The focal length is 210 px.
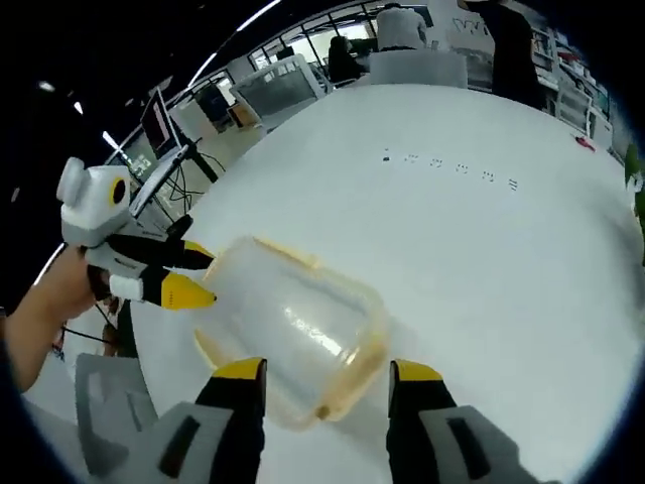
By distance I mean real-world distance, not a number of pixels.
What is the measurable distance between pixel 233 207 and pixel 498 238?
46.4 cm

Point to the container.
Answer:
(292, 328)

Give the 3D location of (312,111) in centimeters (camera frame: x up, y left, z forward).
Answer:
(53.5, 4.3, 63.8)

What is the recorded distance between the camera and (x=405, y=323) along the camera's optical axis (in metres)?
0.178

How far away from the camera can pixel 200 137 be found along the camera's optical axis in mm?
3964

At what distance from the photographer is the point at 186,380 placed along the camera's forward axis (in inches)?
8.70

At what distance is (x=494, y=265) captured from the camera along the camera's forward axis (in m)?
0.168

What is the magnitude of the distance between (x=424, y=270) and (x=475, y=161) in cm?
22.3

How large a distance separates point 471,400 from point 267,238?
322 mm

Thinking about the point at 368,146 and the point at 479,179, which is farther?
the point at 368,146

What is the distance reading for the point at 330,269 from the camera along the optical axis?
0.236 meters

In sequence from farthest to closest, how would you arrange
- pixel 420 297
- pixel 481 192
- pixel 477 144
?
pixel 477 144
pixel 481 192
pixel 420 297

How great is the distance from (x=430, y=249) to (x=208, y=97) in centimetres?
573.2

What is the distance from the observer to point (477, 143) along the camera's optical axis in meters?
0.270

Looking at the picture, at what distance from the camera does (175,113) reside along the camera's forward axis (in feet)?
10.570

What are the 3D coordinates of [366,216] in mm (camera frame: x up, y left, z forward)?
(53, -53, 264)

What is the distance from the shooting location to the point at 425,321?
0.171 m
